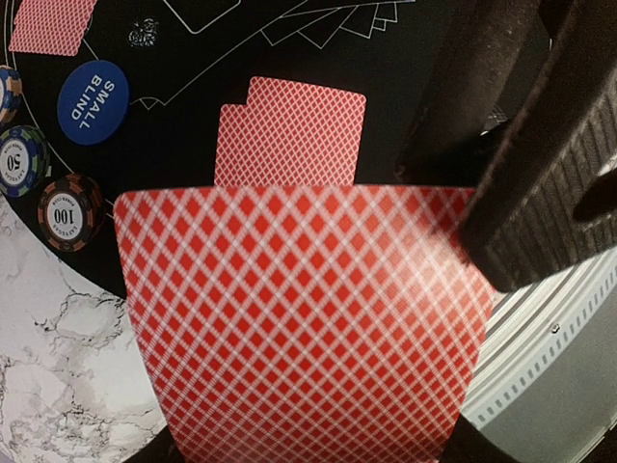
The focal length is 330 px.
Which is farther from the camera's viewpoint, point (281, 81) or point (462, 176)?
point (281, 81)

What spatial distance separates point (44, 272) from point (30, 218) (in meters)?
0.037

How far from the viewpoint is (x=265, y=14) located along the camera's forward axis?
14.6 cm

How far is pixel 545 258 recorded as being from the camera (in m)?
0.035

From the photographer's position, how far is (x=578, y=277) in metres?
0.233

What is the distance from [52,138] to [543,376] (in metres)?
0.459

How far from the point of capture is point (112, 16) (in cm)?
13.1

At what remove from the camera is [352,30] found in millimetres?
154

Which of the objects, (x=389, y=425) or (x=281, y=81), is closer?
(x=389, y=425)

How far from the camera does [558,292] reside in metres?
0.232

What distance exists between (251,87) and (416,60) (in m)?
0.096

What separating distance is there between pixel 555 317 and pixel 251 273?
31.0 cm

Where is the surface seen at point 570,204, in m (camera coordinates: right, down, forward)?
(0.030, -0.004, 0.030)

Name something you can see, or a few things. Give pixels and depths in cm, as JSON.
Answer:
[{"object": "blue SMALL BLIND button", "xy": [93, 102], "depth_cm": 14.0}]

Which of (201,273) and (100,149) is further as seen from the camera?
(100,149)

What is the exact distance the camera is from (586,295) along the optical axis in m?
0.242

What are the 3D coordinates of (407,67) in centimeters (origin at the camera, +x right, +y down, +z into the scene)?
(5.3, -9.8, 16.4)

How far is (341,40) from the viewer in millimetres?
155
